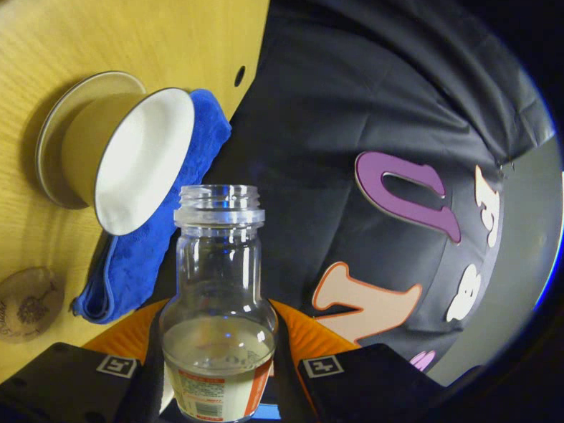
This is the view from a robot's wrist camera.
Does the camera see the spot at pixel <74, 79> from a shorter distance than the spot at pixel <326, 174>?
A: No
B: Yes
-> B
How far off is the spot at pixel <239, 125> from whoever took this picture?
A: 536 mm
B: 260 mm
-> A
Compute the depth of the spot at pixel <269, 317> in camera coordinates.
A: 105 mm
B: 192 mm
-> A
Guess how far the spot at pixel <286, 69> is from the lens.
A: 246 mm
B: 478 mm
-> B
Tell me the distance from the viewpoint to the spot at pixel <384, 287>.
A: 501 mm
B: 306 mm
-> A
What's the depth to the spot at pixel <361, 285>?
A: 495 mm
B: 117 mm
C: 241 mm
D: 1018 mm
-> A
